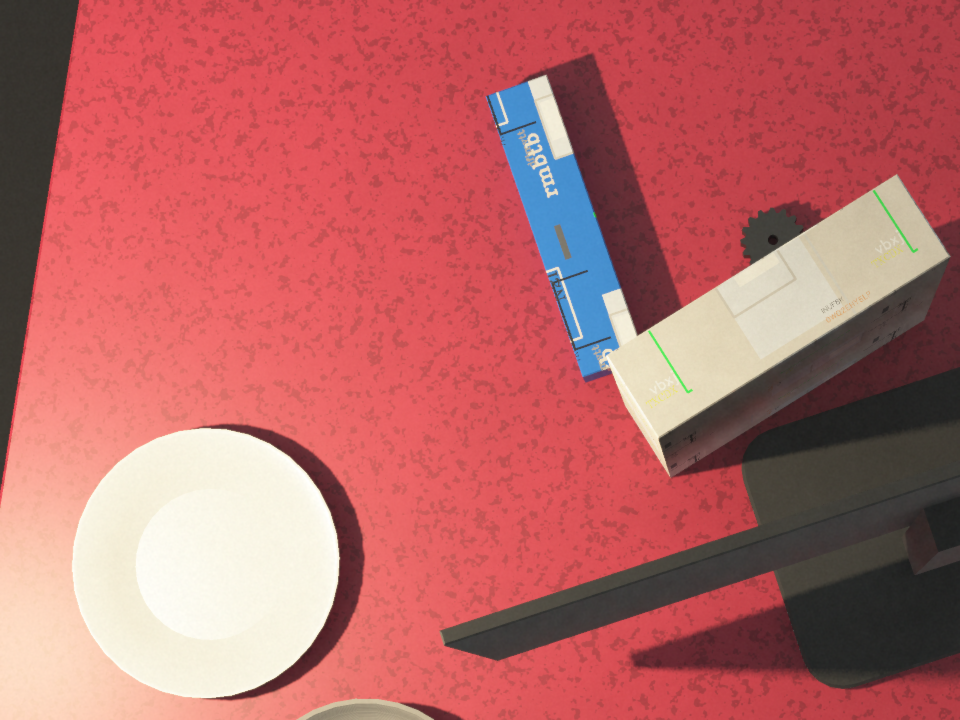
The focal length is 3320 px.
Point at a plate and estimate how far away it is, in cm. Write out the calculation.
Pixel: (205, 563)
Endpoints: (86, 622), (325, 503)
Apparent span = √((325 - 86)² + (622 - 503)²) = 267 px
Physical span ≈ 17.0 cm
Distance = focal length · physical span / apparent span = 3320 · 17.0 / 267 = 211.4 cm
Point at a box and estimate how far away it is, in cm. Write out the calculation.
Pixel: (563, 223)
Endpoints: (535, 239), (596, 218)
Apparent span = √((596 - 535)² + (239 - 218)²) = 65 px
Physical span ≈ 4.1 cm
Distance = focal length · physical span / apparent span = 3320 · 4.1 / 65 = 209.4 cm
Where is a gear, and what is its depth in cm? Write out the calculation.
Pixel: (767, 231)
Endpoints: (741, 246), (788, 217)
Apparent span = √((788 - 741)² + (246 - 217)²) = 55 px
Physical span ≈ 3.5 cm
Distance = focal length · physical span / apparent span = 3320 · 3.5 / 55 = 211.3 cm
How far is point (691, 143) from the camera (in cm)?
212.7
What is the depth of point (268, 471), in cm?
211.0
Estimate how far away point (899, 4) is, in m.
2.126
